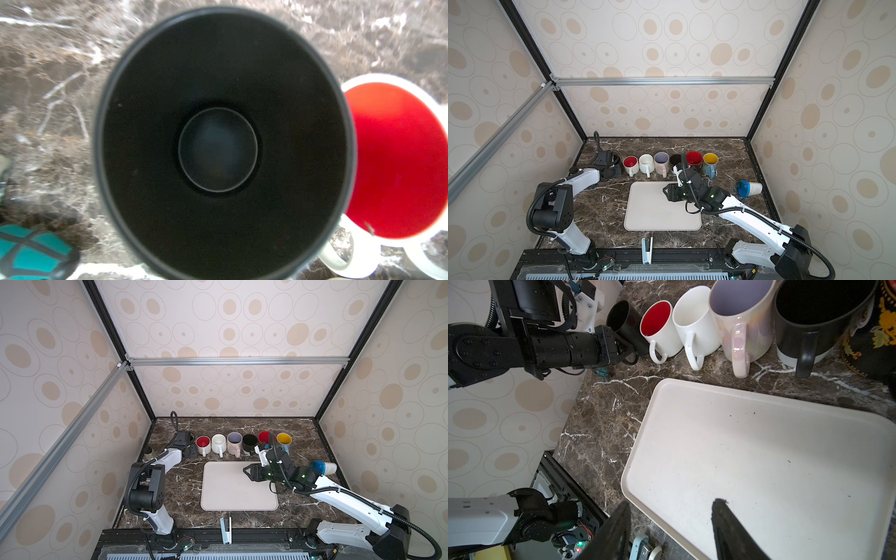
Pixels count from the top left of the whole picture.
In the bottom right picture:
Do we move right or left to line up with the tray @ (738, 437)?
right
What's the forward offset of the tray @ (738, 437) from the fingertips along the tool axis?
approx. 0.164 meters
